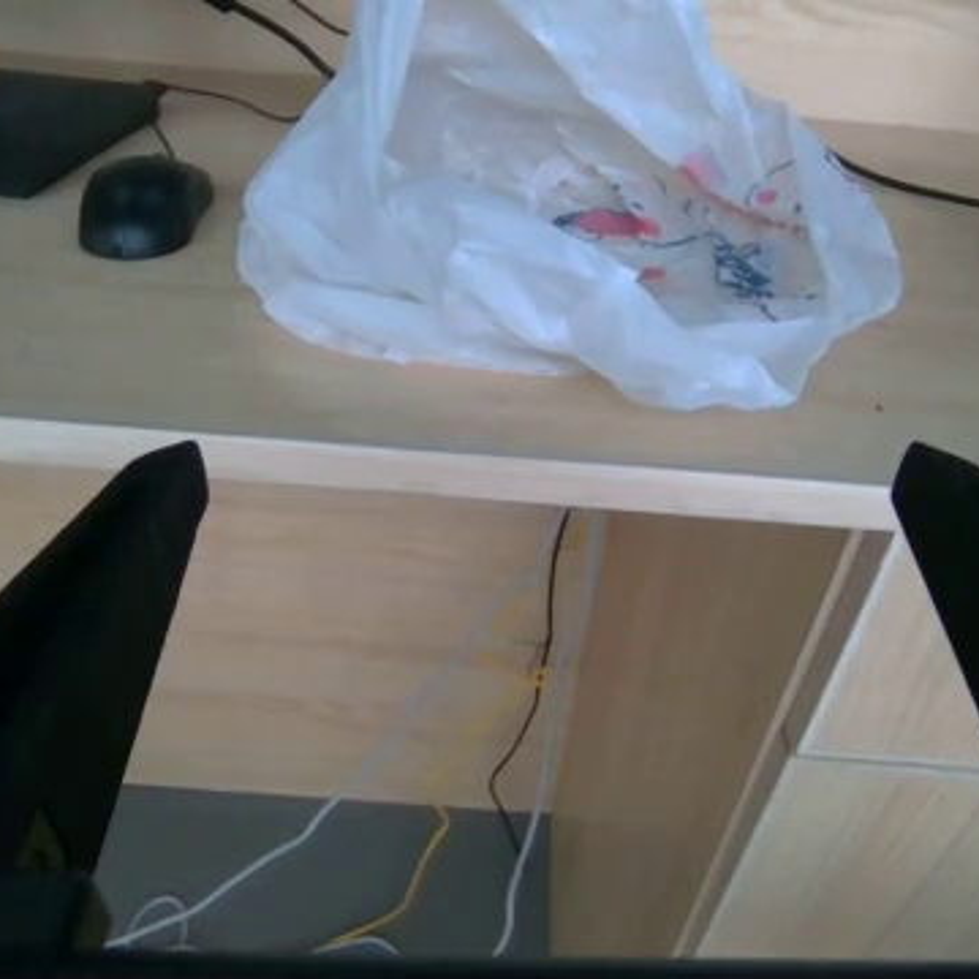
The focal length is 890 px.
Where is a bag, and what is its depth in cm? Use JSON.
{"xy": [547, 189], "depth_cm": 50.0}
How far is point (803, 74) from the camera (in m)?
0.683
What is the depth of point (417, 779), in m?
1.141
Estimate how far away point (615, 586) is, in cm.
80.3
